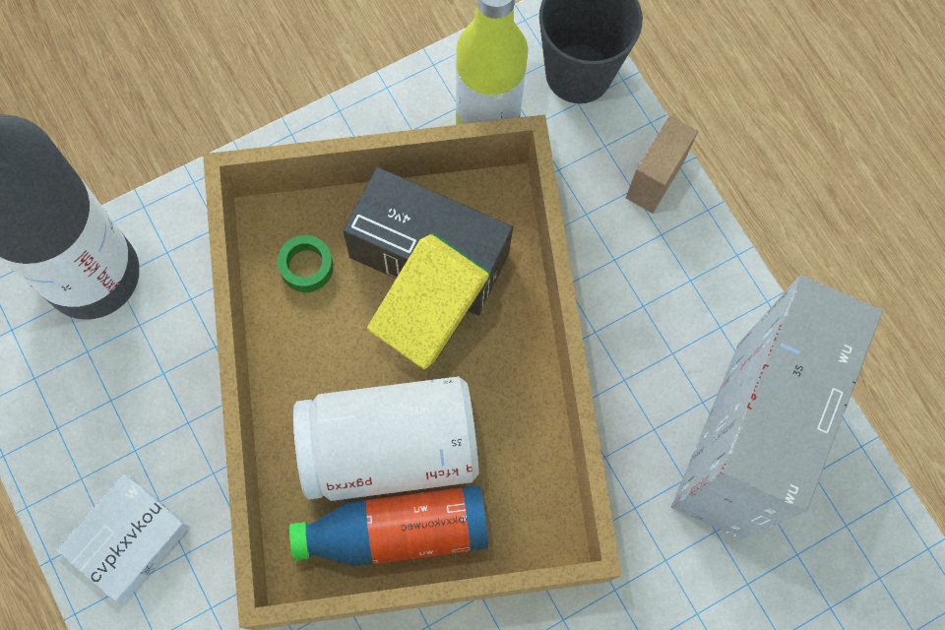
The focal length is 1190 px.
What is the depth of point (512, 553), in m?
1.007
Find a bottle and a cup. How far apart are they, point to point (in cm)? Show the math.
Bottle: at (490, 65), depth ≈ 96.6 cm
Cup: at (587, 41), depth ≈ 113.6 cm
Gap in the image plane ≈ 11.1 cm
Depth gap = 113.6 - 96.6 = 17.0 cm
Distance = √(gap in the image plane² + depth gap²) = √(11.1² + 17.0²) = 20.3 cm
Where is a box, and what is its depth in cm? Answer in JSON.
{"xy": [415, 218], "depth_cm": 101.3}
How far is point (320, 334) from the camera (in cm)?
105.8
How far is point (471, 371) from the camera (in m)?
1.050
